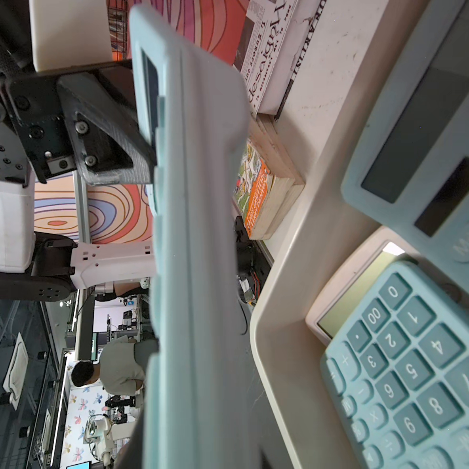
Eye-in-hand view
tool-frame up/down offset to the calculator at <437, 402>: 36 mm down
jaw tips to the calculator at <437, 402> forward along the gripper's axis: 17 mm
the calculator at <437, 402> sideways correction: 112 mm to the right
